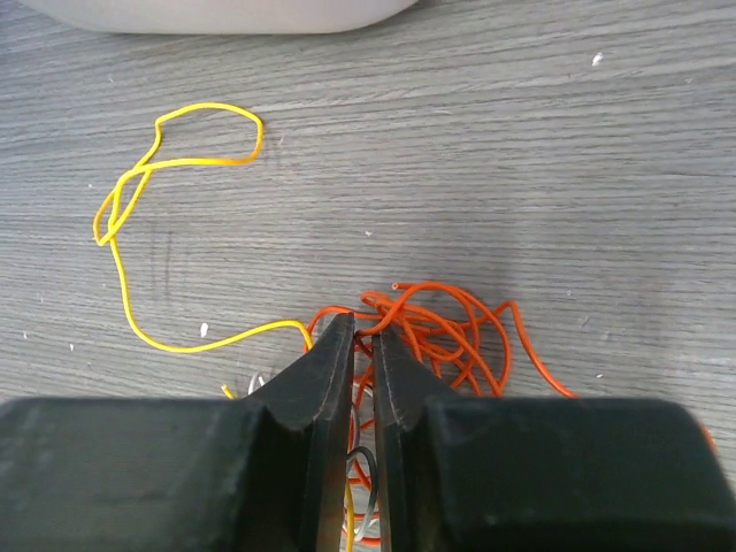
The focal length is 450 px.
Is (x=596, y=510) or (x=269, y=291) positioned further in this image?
(x=269, y=291)

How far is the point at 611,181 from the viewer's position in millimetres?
136

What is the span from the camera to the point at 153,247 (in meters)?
0.199

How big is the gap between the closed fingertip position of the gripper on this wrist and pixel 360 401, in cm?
2.8

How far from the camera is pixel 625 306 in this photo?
0.133 meters

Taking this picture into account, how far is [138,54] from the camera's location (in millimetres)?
206

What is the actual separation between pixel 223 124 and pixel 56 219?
107 millimetres

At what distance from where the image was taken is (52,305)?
221 mm

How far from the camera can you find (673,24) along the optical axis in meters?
0.131

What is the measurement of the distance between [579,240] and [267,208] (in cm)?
11.4

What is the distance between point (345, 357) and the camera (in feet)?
0.373

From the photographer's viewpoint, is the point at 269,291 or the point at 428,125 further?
the point at 269,291

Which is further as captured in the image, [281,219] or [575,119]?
[281,219]

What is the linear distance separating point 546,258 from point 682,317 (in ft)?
0.133

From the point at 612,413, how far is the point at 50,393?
0.853 ft

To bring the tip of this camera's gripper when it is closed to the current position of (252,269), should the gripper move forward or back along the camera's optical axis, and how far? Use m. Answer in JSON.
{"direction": "forward", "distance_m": 0.031}

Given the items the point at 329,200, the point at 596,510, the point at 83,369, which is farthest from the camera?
the point at 83,369

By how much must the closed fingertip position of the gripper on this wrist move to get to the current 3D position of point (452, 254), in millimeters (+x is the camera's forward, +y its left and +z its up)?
(3, -31, 25)

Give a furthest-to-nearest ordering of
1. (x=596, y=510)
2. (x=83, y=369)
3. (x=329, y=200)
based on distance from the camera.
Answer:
(x=83, y=369) > (x=329, y=200) > (x=596, y=510)

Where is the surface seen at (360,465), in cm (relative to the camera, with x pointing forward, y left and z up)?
(15.8, 0.3, -6.7)

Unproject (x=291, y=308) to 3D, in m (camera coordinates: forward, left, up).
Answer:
(0.173, 0.030, -0.013)

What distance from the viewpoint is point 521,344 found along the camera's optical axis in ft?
0.468

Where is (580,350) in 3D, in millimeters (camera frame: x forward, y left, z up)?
(137, -64, -23)

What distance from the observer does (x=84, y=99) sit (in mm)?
218

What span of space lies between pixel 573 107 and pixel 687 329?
74 mm

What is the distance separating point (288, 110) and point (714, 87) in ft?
0.459

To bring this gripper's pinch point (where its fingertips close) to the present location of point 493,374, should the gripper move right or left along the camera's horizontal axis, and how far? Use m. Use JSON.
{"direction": "right", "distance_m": 0.043}
